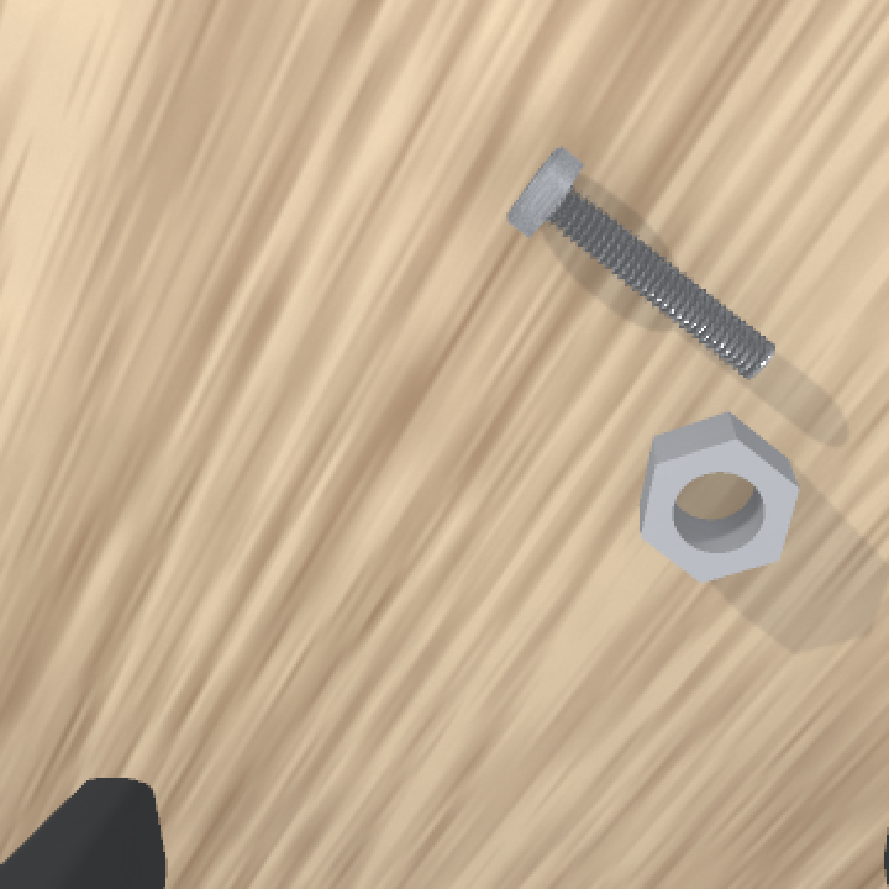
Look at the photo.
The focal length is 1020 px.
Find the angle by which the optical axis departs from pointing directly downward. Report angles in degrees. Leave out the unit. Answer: 25
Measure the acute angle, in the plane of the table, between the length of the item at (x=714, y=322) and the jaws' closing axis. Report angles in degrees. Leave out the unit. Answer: 38
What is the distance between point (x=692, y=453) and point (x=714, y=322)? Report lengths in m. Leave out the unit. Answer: 0.03
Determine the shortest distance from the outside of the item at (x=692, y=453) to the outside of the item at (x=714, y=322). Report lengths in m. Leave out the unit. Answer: 0.01
